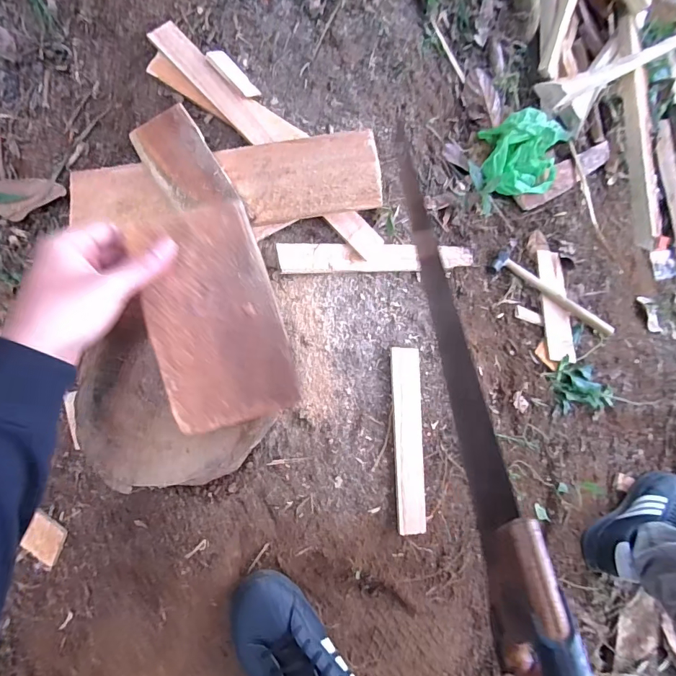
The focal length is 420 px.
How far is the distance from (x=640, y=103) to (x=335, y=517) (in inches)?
35.63

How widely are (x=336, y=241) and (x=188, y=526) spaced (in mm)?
408

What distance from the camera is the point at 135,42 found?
0.54m

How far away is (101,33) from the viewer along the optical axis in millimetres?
543

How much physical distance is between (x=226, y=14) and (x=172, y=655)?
0.82m

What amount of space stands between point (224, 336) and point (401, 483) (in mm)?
330

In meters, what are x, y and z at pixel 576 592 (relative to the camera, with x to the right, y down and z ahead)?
(0.386, 0.412, 0.678)

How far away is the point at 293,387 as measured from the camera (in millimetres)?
382

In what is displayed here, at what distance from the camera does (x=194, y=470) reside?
1.234ft

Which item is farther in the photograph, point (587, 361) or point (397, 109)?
point (587, 361)

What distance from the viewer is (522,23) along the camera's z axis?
0.78m

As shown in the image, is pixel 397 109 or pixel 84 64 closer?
pixel 84 64

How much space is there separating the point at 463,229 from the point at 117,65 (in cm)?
55.4

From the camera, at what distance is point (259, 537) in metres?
0.52

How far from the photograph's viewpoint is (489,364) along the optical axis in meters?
0.67

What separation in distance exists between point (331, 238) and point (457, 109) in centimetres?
41.5

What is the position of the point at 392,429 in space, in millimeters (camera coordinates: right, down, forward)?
(73, 122, 561)

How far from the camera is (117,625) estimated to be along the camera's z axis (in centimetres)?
50.6

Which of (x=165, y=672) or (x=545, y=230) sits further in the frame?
(x=545, y=230)

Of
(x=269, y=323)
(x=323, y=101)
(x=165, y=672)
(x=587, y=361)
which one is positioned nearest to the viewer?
(x=269, y=323)

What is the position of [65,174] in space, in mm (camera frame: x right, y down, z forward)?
(-358, -215, 551)

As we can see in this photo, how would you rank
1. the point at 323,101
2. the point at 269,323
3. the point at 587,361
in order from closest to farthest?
the point at 269,323 < the point at 323,101 < the point at 587,361

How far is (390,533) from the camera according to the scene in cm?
56.6
